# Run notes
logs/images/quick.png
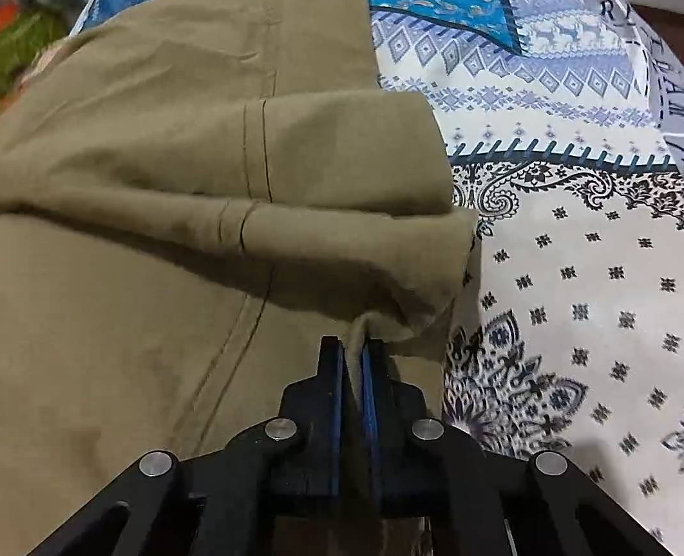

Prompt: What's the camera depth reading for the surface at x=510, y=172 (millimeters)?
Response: 183mm

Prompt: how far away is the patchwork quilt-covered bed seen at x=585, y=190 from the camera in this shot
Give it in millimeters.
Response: 161mm

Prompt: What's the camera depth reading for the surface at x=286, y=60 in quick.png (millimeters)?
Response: 194mm

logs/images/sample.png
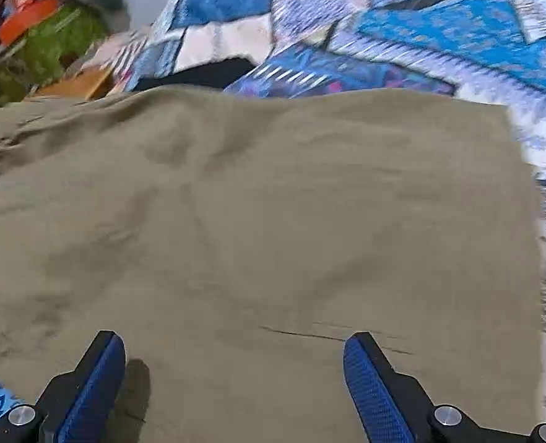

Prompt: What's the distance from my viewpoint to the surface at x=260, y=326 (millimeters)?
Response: 120mm

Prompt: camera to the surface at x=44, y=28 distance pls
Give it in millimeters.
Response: 1178mm

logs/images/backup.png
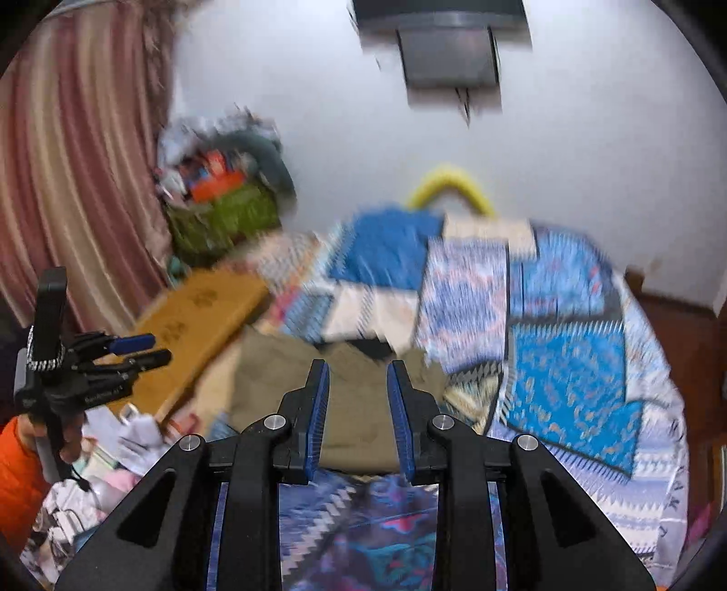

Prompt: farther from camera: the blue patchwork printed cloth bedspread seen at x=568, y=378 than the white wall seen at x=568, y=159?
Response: no

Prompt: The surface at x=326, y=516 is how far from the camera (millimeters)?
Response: 202mm

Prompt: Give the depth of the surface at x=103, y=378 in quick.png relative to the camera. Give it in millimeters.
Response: 114mm

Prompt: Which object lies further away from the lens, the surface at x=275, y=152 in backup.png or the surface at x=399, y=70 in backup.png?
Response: the surface at x=275, y=152 in backup.png

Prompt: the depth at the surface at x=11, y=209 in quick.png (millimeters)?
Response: 135mm

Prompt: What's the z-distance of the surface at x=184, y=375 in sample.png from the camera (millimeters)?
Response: 107mm

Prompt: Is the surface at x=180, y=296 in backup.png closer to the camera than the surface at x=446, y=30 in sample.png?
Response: no

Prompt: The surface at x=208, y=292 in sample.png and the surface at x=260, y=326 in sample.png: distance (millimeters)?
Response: 22mm

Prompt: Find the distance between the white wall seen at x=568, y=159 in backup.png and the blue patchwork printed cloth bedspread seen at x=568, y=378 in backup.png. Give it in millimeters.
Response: 1141mm

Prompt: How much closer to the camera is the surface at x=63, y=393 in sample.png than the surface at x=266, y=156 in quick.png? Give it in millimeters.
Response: 66mm

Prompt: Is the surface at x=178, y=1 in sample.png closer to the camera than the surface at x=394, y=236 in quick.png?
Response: no

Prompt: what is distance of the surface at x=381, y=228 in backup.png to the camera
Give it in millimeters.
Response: 618mm

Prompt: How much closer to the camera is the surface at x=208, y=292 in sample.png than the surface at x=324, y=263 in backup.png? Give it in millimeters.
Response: 489mm

